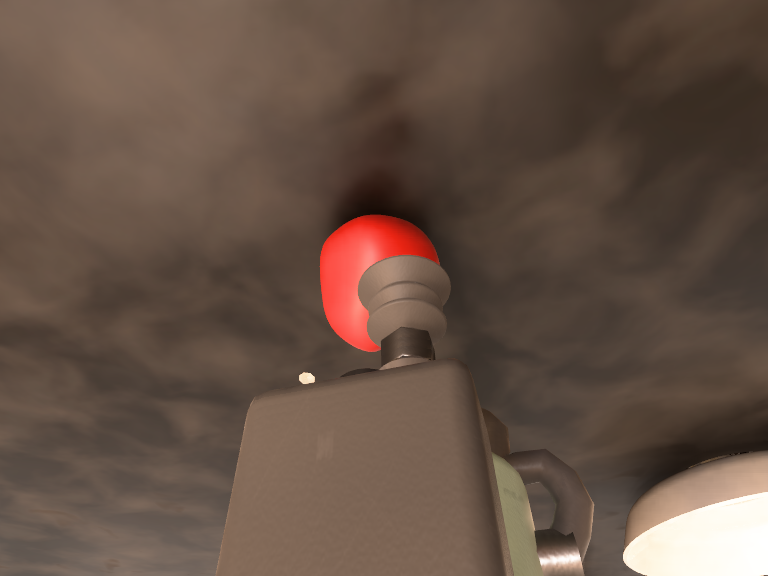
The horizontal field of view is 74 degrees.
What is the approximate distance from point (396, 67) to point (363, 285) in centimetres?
6.4

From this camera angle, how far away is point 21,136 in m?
0.16

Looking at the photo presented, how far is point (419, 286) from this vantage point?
0.406 feet

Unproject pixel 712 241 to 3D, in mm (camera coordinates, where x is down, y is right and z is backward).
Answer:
(-18, 125, -192)

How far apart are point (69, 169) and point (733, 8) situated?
7.89 inches

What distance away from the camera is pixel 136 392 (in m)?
0.25

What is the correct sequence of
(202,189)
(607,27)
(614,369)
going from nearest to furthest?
1. (607,27)
2. (202,189)
3. (614,369)

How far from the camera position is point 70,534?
38.7cm

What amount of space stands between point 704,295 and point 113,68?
232 mm

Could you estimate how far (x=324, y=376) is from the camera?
0.25 metres

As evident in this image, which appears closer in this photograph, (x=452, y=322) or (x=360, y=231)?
(x=360, y=231)

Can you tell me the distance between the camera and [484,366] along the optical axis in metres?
0.24

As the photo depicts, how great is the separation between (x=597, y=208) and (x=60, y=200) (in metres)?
0.19

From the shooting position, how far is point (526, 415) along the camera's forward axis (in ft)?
0.91

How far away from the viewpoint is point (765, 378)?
25.7cm

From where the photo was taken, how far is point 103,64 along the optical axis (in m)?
0.14

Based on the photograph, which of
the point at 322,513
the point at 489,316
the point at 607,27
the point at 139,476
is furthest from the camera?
the point at 139,476

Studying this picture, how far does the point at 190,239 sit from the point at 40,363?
4.55 inches

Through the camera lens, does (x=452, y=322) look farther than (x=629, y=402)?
No

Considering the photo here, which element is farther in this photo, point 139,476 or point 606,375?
point 139,476

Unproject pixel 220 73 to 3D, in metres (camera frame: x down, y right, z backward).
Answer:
(-0.061, -0.046, -0.143)

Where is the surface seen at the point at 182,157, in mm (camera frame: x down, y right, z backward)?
(-42, -65, -162)

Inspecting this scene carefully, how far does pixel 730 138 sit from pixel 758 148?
0.01m
